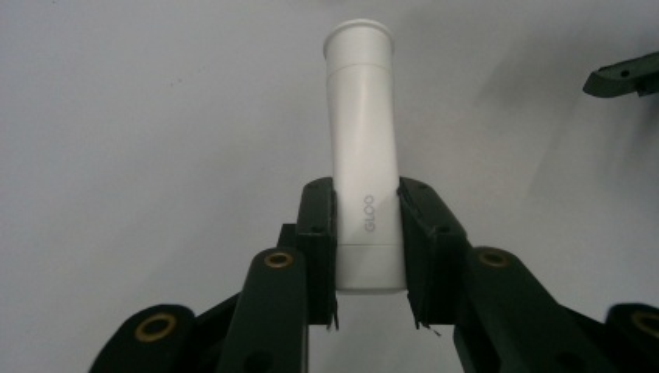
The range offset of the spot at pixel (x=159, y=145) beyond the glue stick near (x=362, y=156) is 11.7 centimeters.
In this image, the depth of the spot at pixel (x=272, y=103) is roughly 22.2 centimeters.
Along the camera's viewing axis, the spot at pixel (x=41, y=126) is 20.7 centimeters out.
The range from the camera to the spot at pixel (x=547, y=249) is 18.4 centimeters.
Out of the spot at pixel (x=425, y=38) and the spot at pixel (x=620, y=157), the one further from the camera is the spot at pixel (x=425, y=38).
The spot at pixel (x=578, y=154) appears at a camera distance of 21.2 centimeters.
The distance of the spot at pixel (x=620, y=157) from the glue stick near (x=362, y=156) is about 21.6 centimeters.
